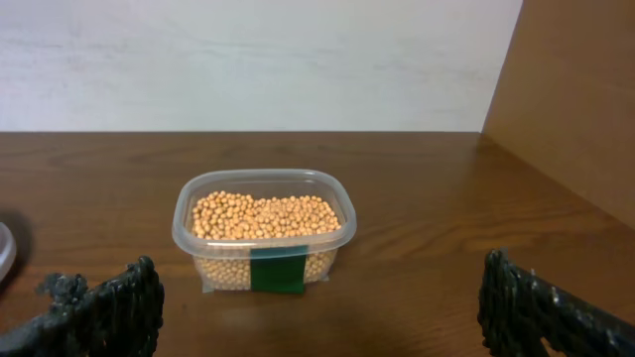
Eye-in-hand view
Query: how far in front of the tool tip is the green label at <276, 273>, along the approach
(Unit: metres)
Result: About 0.143 m
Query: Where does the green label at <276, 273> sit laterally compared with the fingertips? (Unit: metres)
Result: 0.033 m left
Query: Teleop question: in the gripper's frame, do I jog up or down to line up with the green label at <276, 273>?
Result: Down
